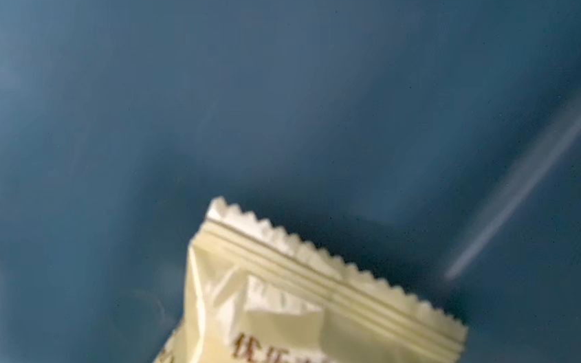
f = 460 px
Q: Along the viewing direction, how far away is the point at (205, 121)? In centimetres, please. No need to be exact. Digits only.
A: 8
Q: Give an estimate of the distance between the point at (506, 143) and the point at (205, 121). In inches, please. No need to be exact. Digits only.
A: 2
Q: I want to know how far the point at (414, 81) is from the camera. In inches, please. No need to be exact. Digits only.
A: 4
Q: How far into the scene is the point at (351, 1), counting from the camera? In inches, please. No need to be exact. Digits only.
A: 3
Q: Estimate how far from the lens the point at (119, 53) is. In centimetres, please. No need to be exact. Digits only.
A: 7
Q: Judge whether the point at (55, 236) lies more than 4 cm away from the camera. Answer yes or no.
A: Yes.
